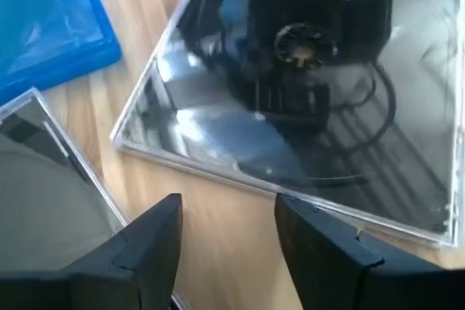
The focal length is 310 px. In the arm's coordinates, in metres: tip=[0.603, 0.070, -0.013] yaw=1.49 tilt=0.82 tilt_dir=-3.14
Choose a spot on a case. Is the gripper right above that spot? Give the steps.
Case: at (299, 96)
Spot straight below the gripper: (233, 210)
Error right in the picture ≈ 0.030 m
Error up in the picture ≈ 0.049 m
Picture right, in the arm's axes = (cos(yaw), sin(yaw)) = (cos(1.49), sin(1.49)) = (0.081, 0.997)
Picture up, in the arm's axes = (-sin(yaw), cos(yaw)) = (-0.997, 0.081)
Move = error right × picture right + error up × picture up = 0.030 × (0.081, 0.997) + 0.049 × (-0.997, 0.081) = (-0.046, 0.034) m
New position = tip + move = (0.603, 0.070) + (-0.046, 0.034) = (0.557, 0.104) m
Length of the move = √((-0.046)² + 0.034²) = 0.057 m
Lined up (within 0.02 m)? 0.057 ≥ 0.02, so no
